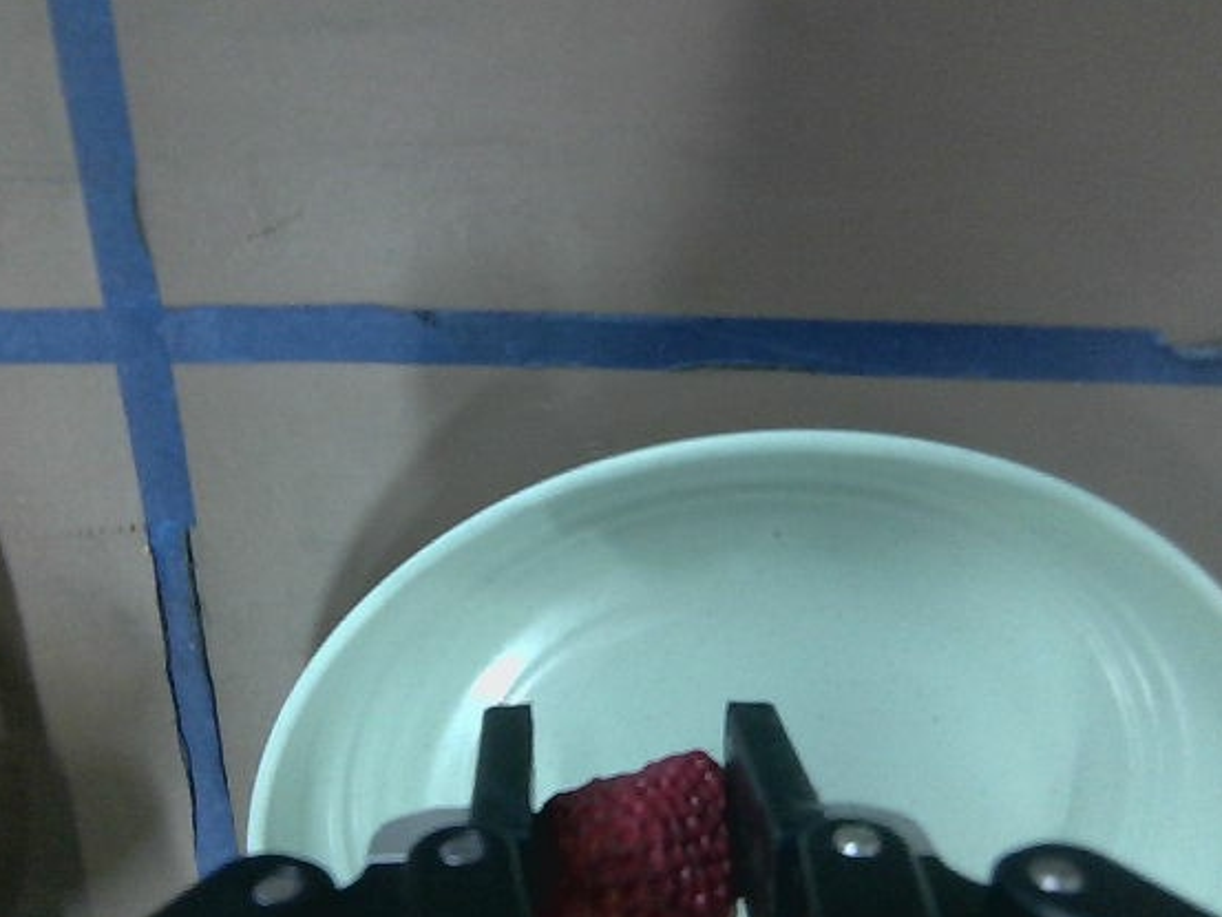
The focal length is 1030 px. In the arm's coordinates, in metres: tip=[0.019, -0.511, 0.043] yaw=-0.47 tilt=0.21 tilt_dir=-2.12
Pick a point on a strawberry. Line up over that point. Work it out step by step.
Strawberry: at (633, 887)
Where the gripper would land: (633, 764)
Offset right in the picture ≈ -0.001 m
Offset up in the picture ≈ 0.005 m (measured in the arm's xy plane; from this camera angle, the point appears below the landing spot)
Picture right, in the arm's axes = (cos(yaw), sin(yaw)) = (cos(-0.47), sin(-0.47)) = (0.892, -0.453)
Picture up, in the arm's axes = (-sin(yaw), cos(yaw)) = (0.453, 0.892)
Move = offset right × picture right + offset up × picture up = -0.001 × (0.892, -0.453) + 0.005 × (0.453, 0.892) = (0.001, 0.005) m
Goal = tip + move = (0.019, -0.511) + (0.001, 0.005) = (0.020, -0.506) m
Distance to move = √(0.001² + 0.005²) = 0.005 m
Already lined up (within 0.02 m)? 0.005 < 0.02, so yes
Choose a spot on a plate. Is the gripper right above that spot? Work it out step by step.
Plate: at (986, 655)
Where the gripper would land: (633, 764)
Offset right in the picture ≈ 0.067 m
Offset up in the picture ≈ -0.003 m
Picture right, in the arm's axes = (cos(yaw), sin(yaw)) = (cos(-0.47), sin(-0.47)) = (0.892, -0.453)
Picture up, in the arm's axes = (-sin(yaw), cos(yaw)) = (0.453, 0.892)
Move = offset right × picture right + offset up × picture up = 0.067 × (0.892, -0.453) + (-0.003) × (0.453, 0.892) = (0.058, -0.033) m
Goal = tip + move = (0.019, -0.511) + (0.058, -0.033) = (0.077, -0.544) m
Distance to move = √(0.058² + (-0.033)²) = 0.067 m
Lined up (within 0.02 m)? 0.067 ≥ 0.02, so no
